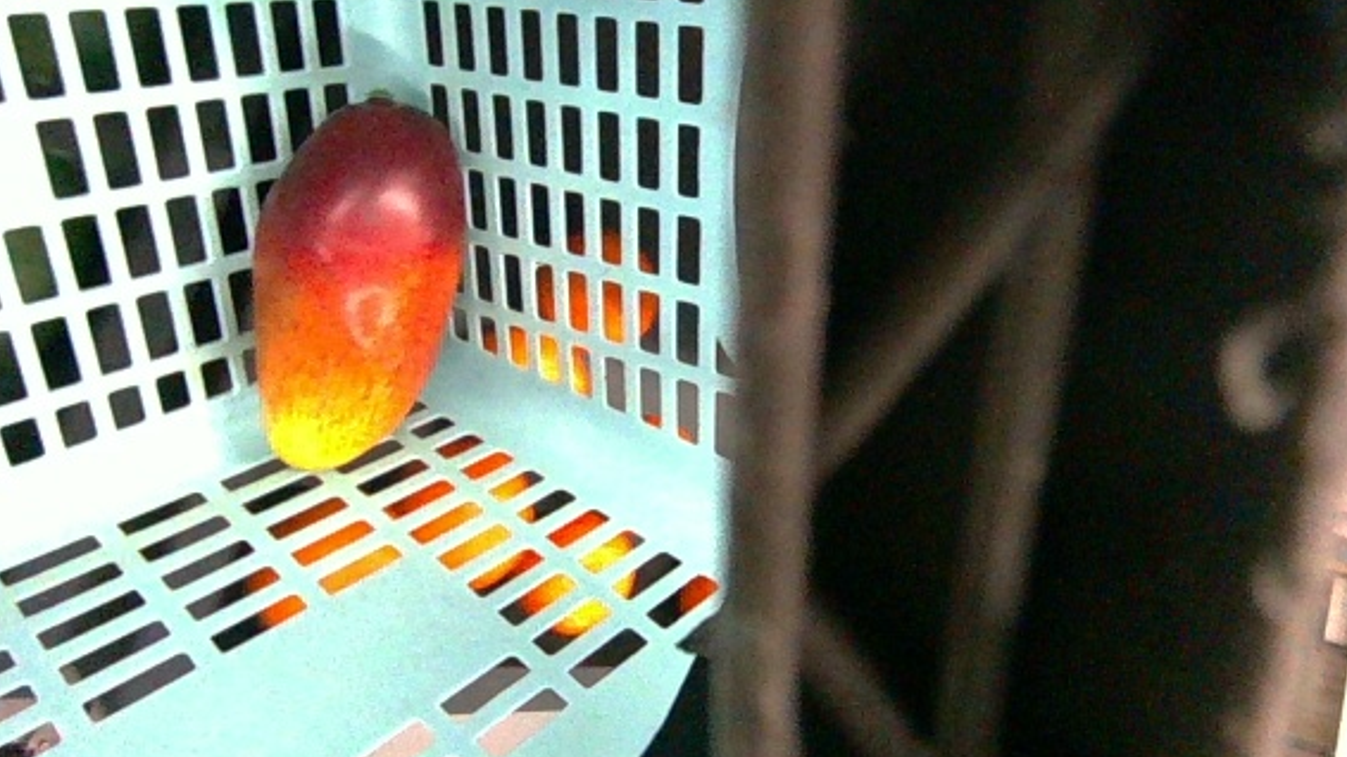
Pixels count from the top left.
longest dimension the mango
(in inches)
4.3 inches
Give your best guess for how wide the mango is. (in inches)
2.3 inches
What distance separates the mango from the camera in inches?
10.9 inches
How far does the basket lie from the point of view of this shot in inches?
10.0 inches
